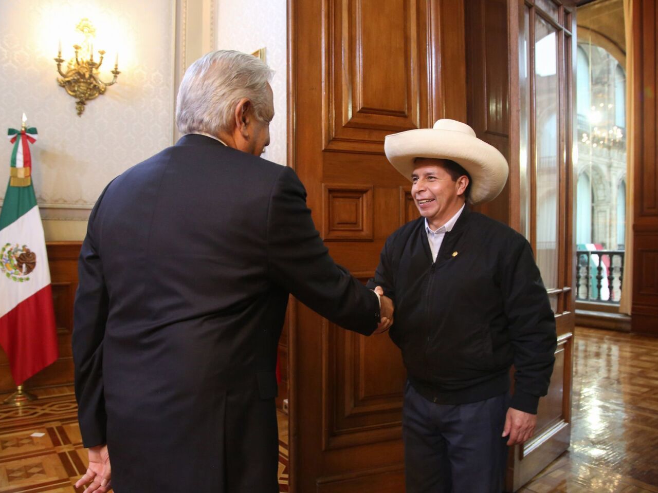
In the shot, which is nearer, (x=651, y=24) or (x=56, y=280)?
(x=56, y=280)

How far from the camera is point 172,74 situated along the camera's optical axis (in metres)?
4.36

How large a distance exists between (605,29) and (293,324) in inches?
370

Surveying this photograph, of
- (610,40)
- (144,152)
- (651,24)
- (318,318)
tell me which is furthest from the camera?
(610,40)

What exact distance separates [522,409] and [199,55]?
4.11 meters

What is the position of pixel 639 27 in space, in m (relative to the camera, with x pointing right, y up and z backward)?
(3.74, 2.64, -6.33)

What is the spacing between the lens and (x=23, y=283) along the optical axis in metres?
3.57

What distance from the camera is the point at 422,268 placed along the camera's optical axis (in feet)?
5.04

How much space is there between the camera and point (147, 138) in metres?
4.29

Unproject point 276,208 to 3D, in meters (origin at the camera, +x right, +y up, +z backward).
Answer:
(-0.10, 0.07, -0.99)

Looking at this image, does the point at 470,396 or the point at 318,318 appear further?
the point at 318,318

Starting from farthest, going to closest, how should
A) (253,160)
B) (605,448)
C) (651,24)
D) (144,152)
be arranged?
(651,24) → (144,152) → (605,448) → (253,160)

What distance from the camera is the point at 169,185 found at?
0.99 metres

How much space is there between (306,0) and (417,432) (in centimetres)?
152

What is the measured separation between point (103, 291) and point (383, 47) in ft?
4.75

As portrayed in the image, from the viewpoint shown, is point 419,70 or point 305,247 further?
point 419,70

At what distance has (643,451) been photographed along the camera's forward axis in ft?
9.24

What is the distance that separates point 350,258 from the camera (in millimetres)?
1963

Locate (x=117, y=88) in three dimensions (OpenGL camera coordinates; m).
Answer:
(-1.72, 1.28, -4.16)

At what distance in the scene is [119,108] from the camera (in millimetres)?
4171

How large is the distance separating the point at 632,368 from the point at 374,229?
12.6 ft

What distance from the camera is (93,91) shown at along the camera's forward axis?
4.04 metres

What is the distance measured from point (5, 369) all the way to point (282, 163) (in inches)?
98.2
